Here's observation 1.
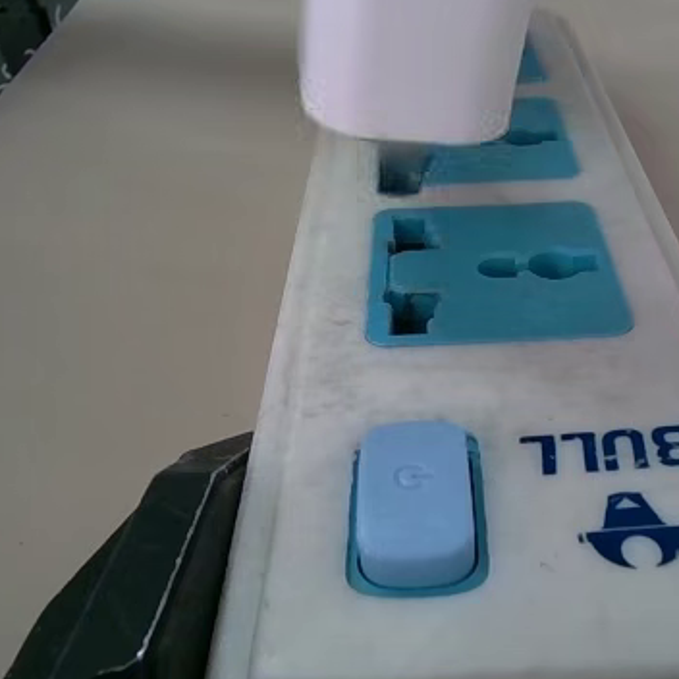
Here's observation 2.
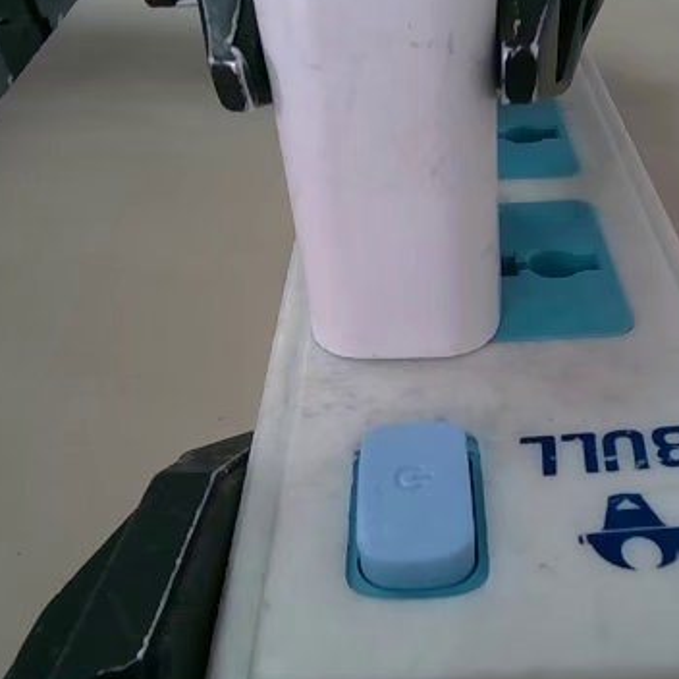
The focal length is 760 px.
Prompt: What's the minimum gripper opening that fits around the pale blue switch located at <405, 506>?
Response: Around 1.2cm across.

